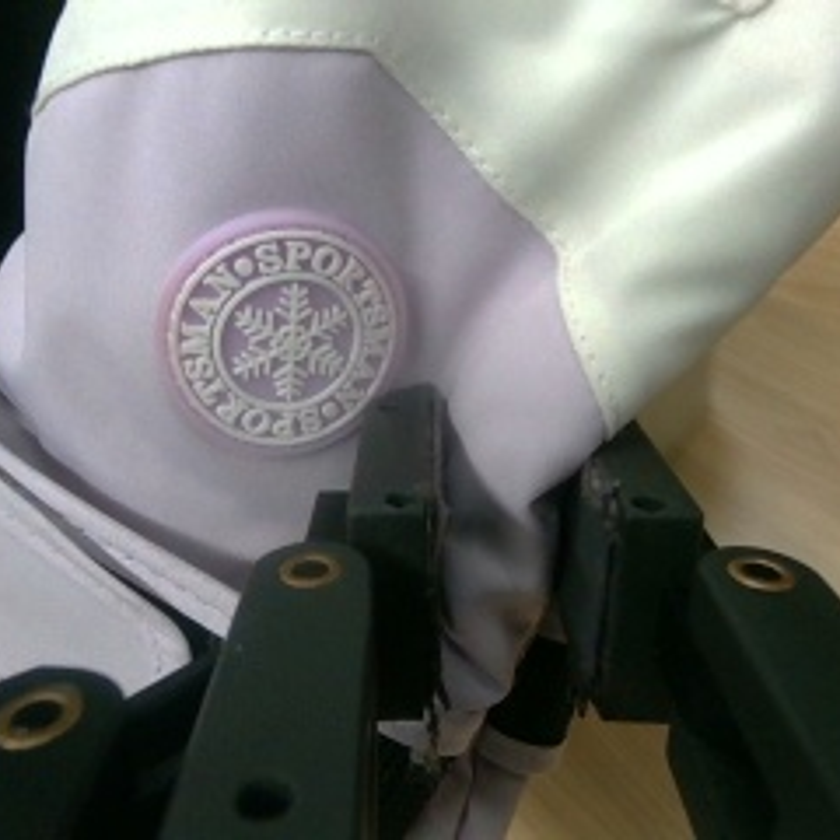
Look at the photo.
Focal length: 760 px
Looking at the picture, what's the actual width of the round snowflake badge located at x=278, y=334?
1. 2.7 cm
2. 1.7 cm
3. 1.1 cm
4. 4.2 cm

1.

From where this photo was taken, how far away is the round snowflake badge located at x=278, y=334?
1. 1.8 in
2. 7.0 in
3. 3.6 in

3.

